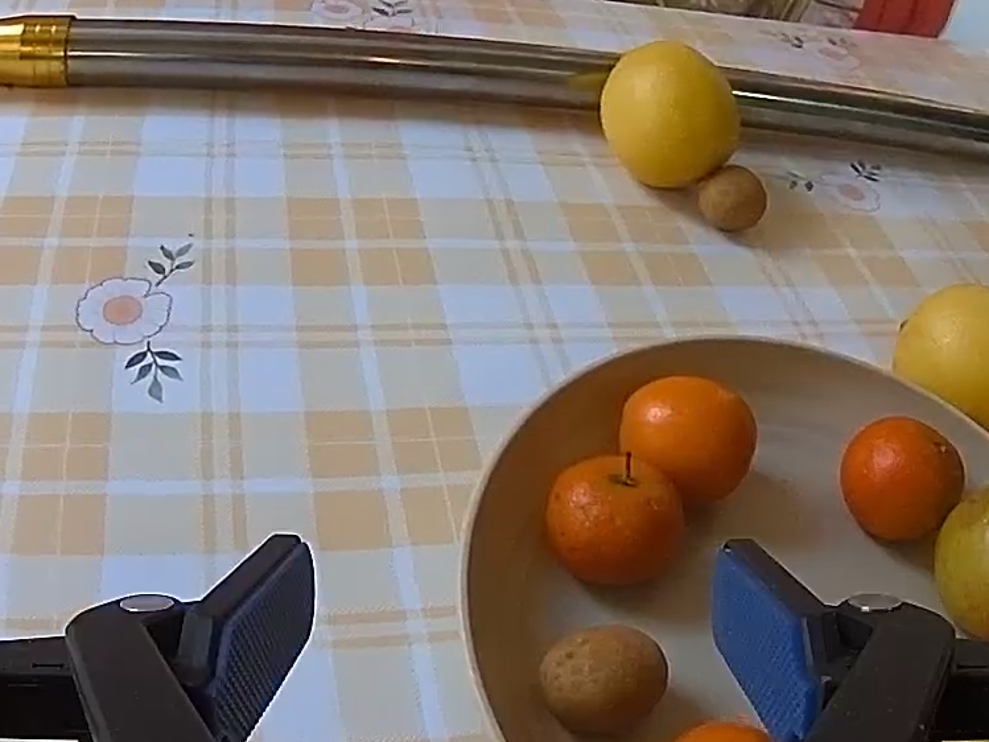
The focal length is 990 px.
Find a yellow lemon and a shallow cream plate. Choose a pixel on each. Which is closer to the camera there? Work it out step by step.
Yellow lemon: pixel (668, 111), depth ~ 37.9 cm
Shallow cream plate: pixel (815, 398), depth ~ 30.7 cm
Compare the depths: 30.7 < 37.9
Closer to the camera: shallow cream plate
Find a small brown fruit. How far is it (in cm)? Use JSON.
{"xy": [734, 196], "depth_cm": 38.4}
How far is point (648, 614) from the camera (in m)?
0.250
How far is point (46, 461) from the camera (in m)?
0.253
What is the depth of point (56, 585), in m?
0.225
